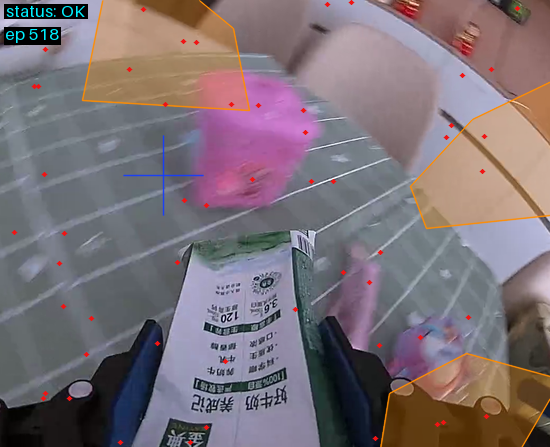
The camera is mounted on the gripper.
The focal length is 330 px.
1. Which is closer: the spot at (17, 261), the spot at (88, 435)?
spot at (88, 435)
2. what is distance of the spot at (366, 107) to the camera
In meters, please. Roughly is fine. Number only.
0.85
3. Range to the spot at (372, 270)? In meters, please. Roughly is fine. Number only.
0.27
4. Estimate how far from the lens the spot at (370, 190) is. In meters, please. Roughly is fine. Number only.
0.37
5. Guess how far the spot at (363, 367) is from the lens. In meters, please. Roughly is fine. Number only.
0.09
